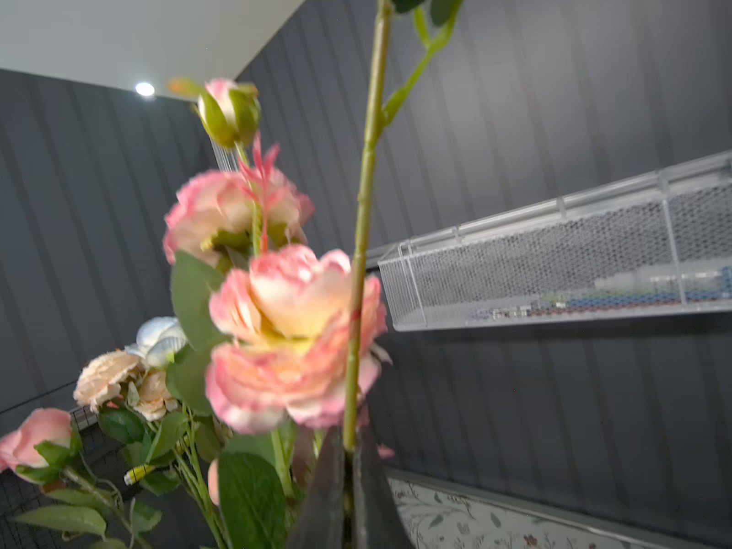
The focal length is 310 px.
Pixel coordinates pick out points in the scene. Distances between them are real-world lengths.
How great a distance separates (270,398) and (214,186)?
3.79 inches

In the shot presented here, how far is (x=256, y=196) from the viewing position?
0.494 ft

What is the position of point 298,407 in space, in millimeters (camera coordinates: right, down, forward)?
(-22, 40, 99)

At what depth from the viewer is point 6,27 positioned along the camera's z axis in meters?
0.420

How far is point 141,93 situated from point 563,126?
81.3 centimetres

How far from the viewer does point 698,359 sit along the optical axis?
0.410m

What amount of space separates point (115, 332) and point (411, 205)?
0.592 m

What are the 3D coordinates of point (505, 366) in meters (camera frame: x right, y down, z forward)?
(0.238, 0.147, 0.545)

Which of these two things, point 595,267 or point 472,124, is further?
point 472,124

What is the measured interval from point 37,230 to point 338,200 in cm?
52.5

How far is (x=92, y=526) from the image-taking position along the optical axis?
26.7 cm

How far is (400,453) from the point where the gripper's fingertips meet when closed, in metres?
0.732

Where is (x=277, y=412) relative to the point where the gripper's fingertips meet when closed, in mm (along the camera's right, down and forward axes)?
(-23, -5, 6)

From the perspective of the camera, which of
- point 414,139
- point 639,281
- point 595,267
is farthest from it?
point 414,139

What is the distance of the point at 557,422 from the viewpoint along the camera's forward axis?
52.2 centimetres

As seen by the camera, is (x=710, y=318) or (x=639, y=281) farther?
(x=710, y=318)

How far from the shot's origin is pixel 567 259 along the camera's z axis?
1.336 feet

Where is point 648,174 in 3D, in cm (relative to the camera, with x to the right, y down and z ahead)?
(33.6, -11.2, 38.3)

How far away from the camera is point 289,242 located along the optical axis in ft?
0.541

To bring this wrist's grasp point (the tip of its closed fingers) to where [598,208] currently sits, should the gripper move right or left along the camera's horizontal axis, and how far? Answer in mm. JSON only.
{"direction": "right", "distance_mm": 297}

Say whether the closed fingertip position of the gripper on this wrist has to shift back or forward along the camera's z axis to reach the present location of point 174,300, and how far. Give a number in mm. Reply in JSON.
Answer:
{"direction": "forward", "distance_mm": 18}

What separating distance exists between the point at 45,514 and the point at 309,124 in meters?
0.643

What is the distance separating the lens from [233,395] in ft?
0.315

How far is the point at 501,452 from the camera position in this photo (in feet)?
1.938

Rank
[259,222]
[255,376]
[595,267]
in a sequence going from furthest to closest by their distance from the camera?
[595,267] → [259,222] → [255,376]

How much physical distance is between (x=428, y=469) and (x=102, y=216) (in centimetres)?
83.2

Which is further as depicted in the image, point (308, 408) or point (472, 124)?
point (472, 124)
